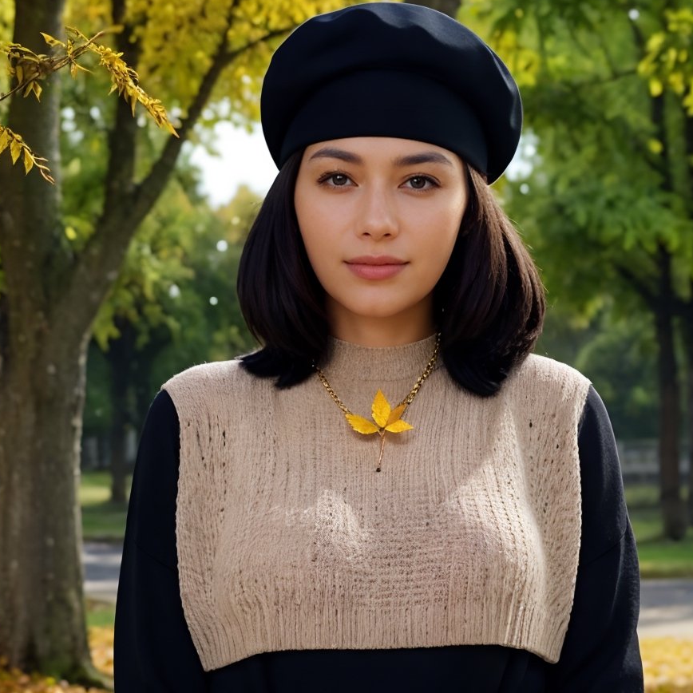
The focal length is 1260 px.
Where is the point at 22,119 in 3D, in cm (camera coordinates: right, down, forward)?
(-180, -126, 698)

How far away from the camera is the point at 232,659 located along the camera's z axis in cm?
214

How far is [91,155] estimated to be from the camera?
13.0 meters

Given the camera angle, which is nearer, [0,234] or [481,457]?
[481,457]

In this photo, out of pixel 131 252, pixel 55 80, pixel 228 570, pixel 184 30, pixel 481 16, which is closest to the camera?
pixel 228 570

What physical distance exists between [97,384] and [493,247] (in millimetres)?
29023

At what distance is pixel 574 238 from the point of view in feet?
52.0

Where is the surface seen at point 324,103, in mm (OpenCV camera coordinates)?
(-38, -423, 2180)

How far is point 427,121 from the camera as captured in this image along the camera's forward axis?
215cm

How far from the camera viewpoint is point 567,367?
90.6 inches

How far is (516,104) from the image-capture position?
2.28 m

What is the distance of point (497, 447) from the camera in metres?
2.26

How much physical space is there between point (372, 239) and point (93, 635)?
873cm

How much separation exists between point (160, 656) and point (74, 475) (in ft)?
18.2

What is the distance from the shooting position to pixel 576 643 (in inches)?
86.1

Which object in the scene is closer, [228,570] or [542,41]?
[228,570]

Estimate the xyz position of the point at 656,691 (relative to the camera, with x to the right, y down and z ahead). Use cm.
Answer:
(194, 215, 788)

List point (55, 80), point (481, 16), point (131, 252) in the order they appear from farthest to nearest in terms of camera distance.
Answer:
point (131, 252) → point (481, 16) → point (55, 80)

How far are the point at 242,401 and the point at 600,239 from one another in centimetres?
1380

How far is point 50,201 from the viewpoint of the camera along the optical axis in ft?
23.7

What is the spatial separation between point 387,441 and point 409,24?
74 cm

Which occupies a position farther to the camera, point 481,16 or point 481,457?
point 481,16

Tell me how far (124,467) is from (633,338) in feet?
46.0
